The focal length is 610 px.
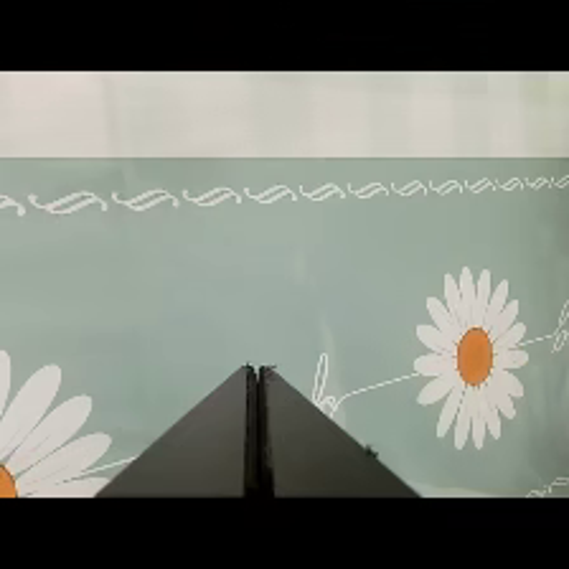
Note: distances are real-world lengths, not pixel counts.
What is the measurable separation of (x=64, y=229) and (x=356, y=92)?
187 mm

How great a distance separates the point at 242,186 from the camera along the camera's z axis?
0.30 metres

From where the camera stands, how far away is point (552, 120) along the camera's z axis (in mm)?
455

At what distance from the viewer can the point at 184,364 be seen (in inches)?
11.23

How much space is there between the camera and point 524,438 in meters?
0.43

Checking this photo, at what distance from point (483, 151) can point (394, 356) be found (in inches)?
6.26

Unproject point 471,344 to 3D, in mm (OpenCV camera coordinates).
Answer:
(135, 33, 400)

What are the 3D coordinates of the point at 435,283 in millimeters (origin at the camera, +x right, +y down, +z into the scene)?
(106, -7, 382)

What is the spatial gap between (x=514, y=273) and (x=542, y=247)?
3.9 centimetres

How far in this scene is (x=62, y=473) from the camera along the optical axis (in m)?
0.25

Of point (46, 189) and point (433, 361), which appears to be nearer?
point (46, 189)

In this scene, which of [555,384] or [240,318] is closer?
[240,318]

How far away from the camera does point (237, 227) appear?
11.94 inches

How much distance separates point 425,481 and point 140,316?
0.21m

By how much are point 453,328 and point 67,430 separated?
24.7cm

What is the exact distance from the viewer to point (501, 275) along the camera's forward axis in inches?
16.45

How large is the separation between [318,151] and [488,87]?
0.529ft

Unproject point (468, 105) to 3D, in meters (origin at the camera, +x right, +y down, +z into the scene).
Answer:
(0.134, -0.125, 0.403)

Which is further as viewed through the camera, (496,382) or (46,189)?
(496,382)

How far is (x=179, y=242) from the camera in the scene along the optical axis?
0.28 meters

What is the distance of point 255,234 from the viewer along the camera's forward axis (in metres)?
0.31
